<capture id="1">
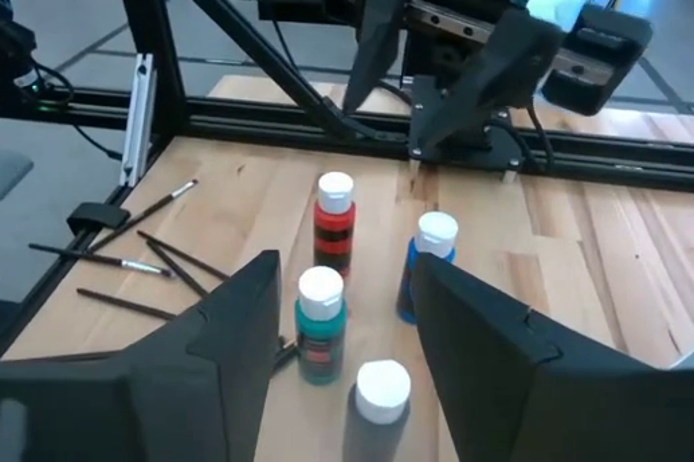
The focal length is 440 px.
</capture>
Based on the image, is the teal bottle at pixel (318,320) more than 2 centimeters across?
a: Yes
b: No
a

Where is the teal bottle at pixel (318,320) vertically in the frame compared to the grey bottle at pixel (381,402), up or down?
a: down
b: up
b

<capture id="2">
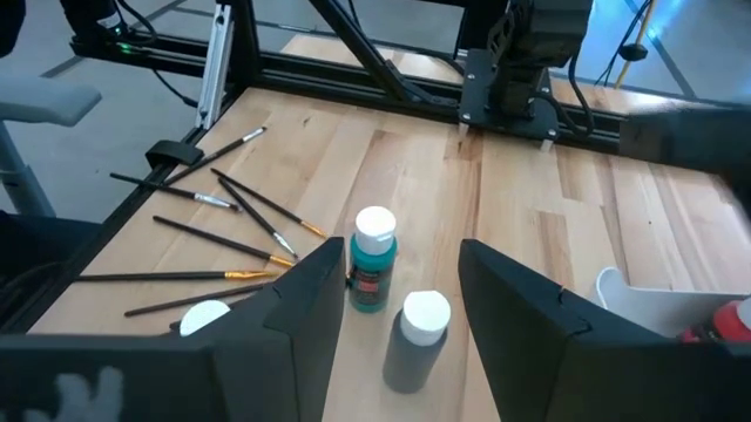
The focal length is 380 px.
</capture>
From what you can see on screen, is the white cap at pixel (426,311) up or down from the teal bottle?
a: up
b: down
b

